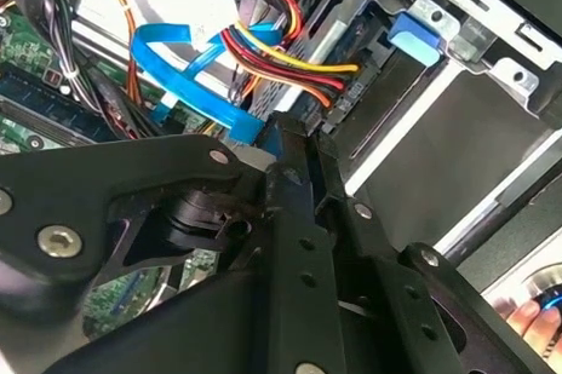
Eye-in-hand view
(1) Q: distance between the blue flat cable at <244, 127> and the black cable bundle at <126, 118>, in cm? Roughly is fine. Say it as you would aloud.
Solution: Twelve centimetres
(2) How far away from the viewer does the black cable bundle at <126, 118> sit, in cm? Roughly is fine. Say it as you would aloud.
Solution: Twenty-six centimetres
